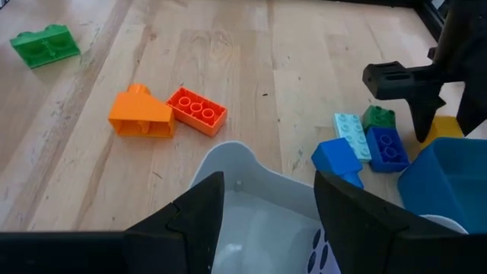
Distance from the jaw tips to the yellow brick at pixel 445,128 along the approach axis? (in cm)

Around 16.9 cm.

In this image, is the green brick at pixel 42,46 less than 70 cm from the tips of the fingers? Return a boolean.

True

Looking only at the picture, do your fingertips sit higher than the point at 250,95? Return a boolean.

False.

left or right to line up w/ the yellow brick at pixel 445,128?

Right.

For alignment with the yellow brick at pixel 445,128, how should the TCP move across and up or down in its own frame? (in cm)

21.8 cm right, 3.1 cm down.

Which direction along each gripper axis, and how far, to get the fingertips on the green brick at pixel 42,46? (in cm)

26.9 cm left, 5.6 cm up, 23.6 cm forward.

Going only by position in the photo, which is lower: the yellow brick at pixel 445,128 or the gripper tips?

The gripper tips.

